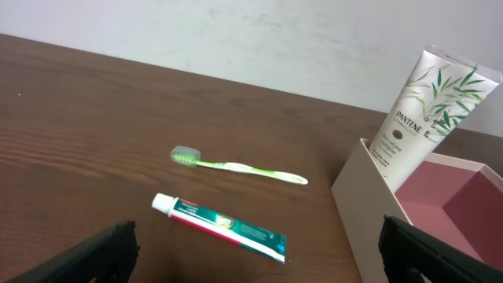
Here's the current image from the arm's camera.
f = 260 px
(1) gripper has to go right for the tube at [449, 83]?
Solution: Yep
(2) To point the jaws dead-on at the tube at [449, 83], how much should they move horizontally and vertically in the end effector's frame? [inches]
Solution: The sideways and vertical offset from the gripper's axis to the tube at [449, 83] is 6.8 inches to the right and 0.8 inches up.
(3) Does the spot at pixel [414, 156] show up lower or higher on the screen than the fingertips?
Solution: In the picture, the spot at pixel [414, 156] appears higher than the fingertips.
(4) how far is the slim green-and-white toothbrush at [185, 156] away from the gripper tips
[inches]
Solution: 10.0 inches, roughly.
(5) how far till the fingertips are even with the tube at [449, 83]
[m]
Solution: It's 0.151 metres.
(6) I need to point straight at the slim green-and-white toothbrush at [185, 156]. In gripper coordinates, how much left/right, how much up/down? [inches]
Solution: Move the gripper 3.5 inches to the left and 3.6 inches down.
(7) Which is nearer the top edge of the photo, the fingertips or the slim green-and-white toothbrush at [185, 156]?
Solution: The slim green-and-white toothbrush at [185, 156] is closer to the top edge than the fingertips.
